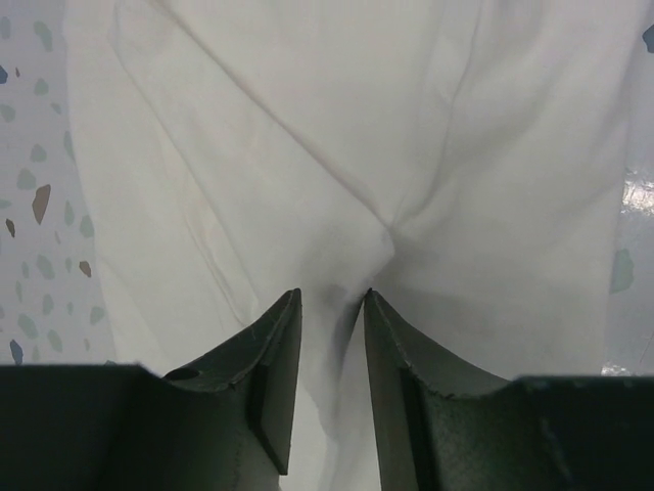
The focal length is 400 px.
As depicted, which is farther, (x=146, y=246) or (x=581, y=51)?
(x=146, y=246)

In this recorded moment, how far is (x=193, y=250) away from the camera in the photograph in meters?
0.208

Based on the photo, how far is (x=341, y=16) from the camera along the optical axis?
163mm

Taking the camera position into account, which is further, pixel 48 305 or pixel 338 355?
pixel 48 305

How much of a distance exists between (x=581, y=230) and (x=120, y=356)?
25.4cm

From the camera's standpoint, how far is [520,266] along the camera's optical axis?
155 millimetres

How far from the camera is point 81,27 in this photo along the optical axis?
0.690 ft

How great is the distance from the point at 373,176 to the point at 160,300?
13.9cm

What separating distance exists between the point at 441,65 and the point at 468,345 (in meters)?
0.112

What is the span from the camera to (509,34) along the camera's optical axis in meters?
0.144

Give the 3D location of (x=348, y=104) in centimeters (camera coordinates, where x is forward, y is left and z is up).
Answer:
(16.8, -0.6, 6.1)

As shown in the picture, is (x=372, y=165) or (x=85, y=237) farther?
(x=85, y=237)

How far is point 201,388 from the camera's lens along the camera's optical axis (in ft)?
0.134

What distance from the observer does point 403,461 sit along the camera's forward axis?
0.213 feet

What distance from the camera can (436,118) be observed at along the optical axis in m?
0.155

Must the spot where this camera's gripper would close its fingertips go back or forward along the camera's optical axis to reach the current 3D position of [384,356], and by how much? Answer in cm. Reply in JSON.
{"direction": "back", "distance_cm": 6.4}

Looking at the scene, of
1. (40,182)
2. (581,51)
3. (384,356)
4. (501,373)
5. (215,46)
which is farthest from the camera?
(40,182)

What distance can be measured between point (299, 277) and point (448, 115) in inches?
3.56

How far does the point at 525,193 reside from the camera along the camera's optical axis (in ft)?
0.493

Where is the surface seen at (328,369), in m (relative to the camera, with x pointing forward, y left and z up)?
(0.178, 0.003, -0.052)

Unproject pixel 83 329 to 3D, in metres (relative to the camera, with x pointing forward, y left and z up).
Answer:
(0.252, 0.160, -0.049)

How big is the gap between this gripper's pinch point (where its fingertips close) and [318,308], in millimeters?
29

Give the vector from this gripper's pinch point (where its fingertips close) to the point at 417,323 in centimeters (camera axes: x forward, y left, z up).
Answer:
(2.2, -3.7, -1.3)

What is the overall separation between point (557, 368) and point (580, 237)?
5.3 centimetres

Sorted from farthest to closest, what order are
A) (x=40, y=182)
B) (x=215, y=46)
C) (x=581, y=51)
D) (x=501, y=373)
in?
(x=40, y=182) > (x=215, y=46) > (x=501, y=373) > (x=581, y=51)

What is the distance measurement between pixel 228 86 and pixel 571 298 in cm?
17.2

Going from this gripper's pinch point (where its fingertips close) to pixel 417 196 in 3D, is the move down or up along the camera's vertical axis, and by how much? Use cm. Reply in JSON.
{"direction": "up", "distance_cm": 3.9}
